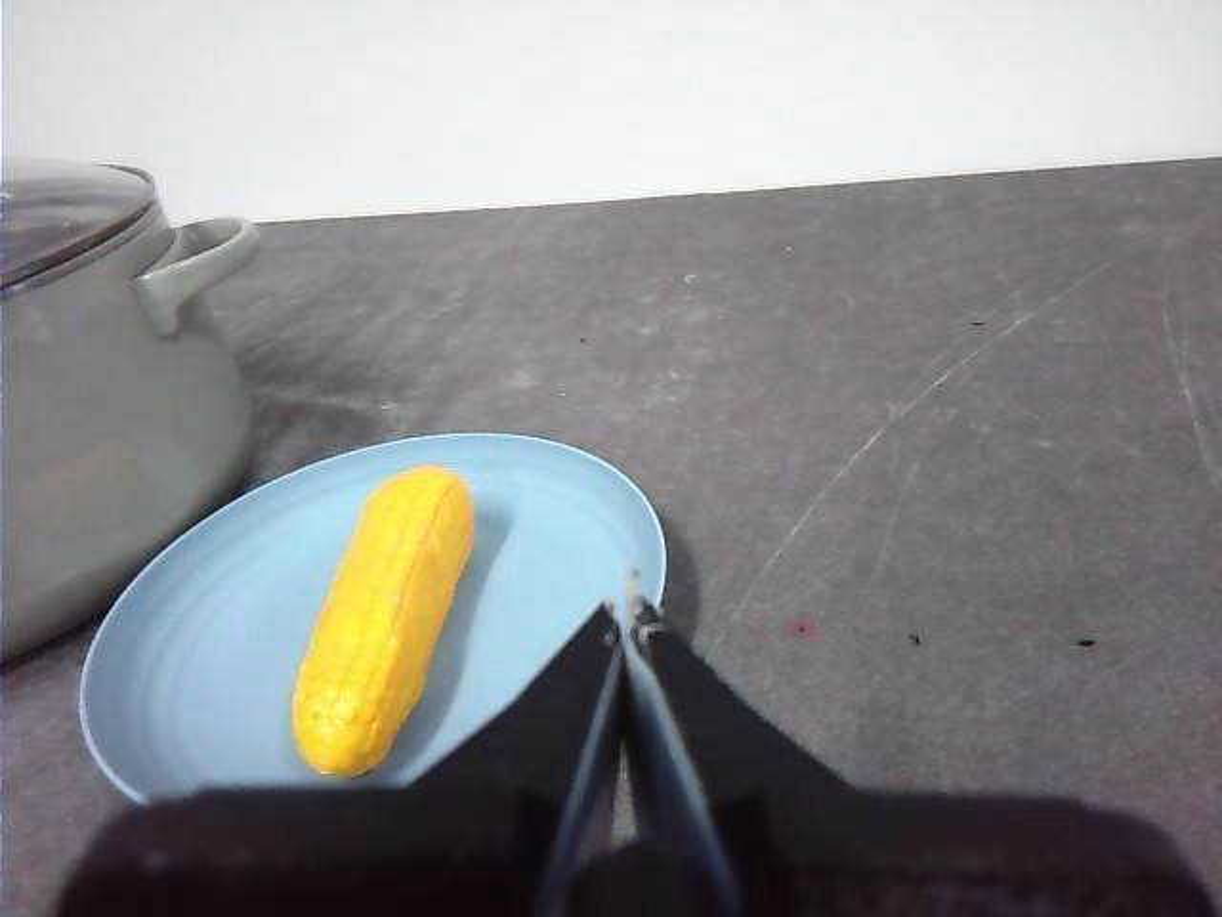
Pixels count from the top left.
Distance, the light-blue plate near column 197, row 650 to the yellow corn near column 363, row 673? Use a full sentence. The Euclidean distance from the light-blue plate near column 197, row 650 to the yellow corn near column 363, row 673 measures 9.6 centimetres.
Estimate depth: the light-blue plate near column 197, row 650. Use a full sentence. The range from the camera to the light-blue plate near column 197, row 650 is 31.6 centimetres.
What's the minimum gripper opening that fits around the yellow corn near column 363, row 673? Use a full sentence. Edge to edge, the yellow corn near column 363, row 673 spans 3.7 centimetres.
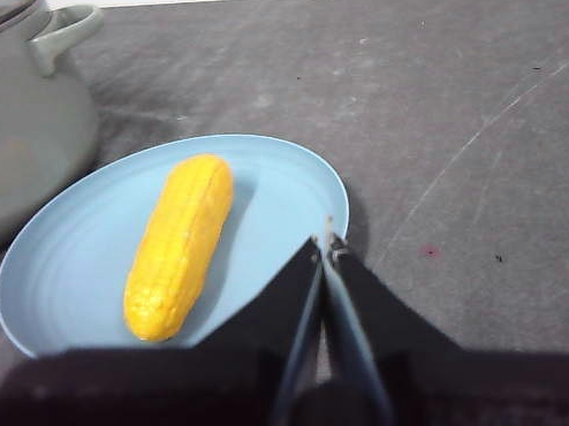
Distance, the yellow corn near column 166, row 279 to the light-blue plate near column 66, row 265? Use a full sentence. The Euclidean distance from the yellow corn near column 166, row 279 to the light-blue plate near column 66, row 265 measures 9.6 centimetres.
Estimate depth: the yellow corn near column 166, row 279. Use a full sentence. The range from the camera to the yellow corn near column 166, row 279 is 26.0 centimetres.
